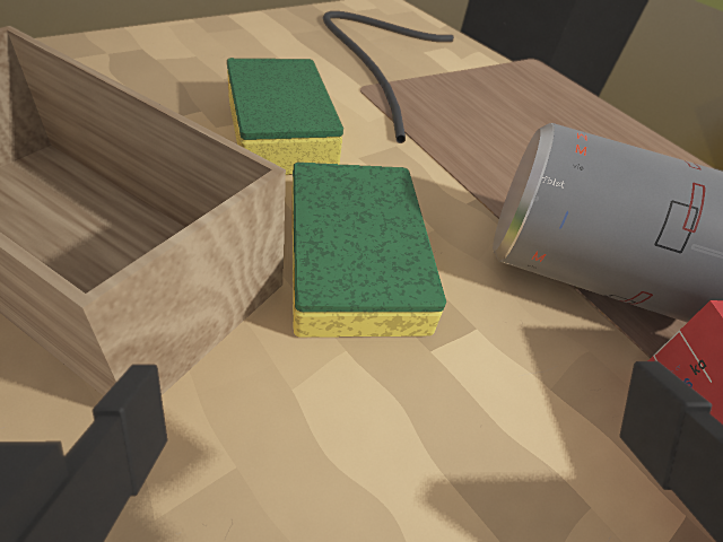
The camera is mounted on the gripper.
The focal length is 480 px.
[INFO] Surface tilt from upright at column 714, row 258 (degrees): 28 deg
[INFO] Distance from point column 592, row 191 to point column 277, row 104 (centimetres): 18.4 centimeters
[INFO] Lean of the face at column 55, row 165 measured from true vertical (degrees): 90 deg
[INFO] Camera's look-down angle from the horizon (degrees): 46 deg
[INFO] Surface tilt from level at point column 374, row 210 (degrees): 0 deg
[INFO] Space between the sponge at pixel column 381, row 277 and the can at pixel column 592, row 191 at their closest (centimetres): 3.5 centimeters
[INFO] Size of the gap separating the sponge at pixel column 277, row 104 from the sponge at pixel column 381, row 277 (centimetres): 2.0 centimeters
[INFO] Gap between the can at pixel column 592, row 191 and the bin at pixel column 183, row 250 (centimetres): 10.6 centimeters
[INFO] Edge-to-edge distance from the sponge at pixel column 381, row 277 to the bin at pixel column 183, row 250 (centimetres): 0.5 centimeters
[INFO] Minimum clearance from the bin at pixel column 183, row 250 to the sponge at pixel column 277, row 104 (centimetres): 5.2 centimeters
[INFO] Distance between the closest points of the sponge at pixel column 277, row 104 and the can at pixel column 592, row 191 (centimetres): 10.3 centimeters
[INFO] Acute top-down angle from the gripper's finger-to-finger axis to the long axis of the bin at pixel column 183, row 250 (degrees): 34 deg
